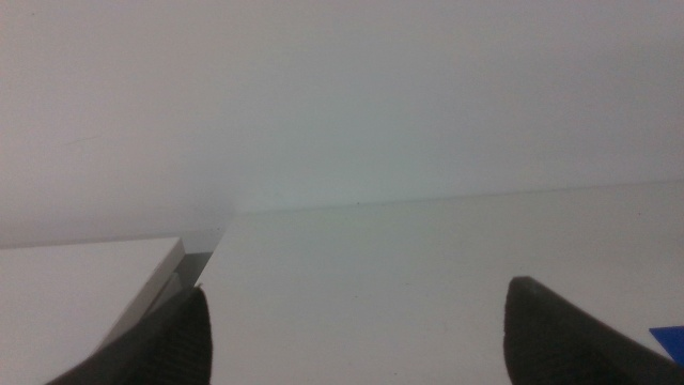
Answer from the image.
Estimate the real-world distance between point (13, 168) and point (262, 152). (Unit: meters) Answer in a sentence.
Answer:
The segment joining point (13, 168) and point (262, 152) has a length of 0.339 m.
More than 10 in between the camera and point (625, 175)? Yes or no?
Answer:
yes
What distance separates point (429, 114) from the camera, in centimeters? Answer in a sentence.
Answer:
Point (429, 114) appears at a camera distance of 60.1 cm.
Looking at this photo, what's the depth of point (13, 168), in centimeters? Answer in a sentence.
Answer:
Seen from the camera, point (13, 168) lies at a depth of 65.2 cm.
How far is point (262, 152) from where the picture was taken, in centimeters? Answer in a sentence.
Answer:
The estimated depth of point (262, 152) from the camera is 63.0 cm.
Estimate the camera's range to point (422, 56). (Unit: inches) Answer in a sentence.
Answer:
Looking through the camera, point (422, 56) is about 22.5 in away.
